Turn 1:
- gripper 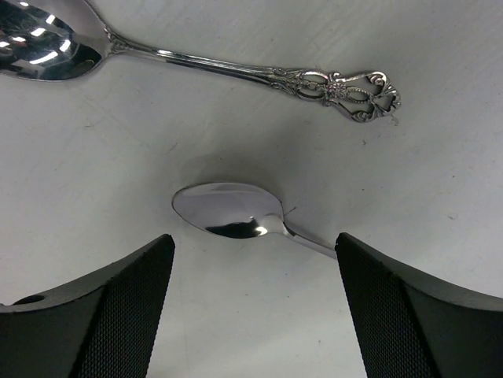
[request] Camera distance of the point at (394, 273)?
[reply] approximately 3.6 in
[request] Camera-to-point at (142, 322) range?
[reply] approximately 4.1 in
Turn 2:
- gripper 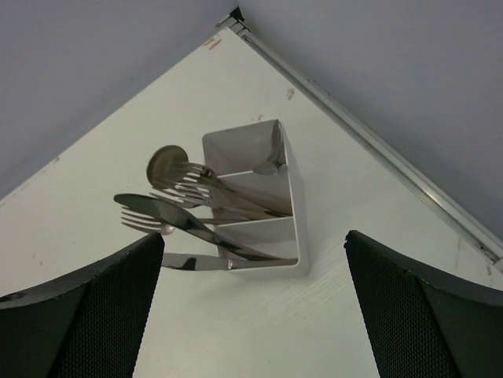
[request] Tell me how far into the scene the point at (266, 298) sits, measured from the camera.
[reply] approximately 15.4 in
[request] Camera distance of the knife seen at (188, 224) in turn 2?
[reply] approximately 12.3 in
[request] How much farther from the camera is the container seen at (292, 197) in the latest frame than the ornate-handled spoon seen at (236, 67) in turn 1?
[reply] 8.0 in
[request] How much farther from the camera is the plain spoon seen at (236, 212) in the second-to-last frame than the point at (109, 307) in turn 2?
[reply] 1.7 in
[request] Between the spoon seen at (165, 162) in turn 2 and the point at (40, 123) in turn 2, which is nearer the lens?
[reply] the spoon seen at (165, 162) in turn 2
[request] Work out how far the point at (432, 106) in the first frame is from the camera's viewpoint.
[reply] approximately 4.9 in
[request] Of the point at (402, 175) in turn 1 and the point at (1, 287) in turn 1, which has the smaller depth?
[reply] the point at (402, 175) in turn 1
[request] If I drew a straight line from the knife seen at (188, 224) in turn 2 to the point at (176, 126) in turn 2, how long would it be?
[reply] approximately 11.8 in
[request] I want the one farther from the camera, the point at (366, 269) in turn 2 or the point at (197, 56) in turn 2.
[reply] the point at (197, 56) in turn 2
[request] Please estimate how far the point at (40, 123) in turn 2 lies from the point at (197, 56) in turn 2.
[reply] approximately 13.4 in
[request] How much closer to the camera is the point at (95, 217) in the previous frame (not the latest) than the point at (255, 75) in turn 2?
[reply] 15.4 in
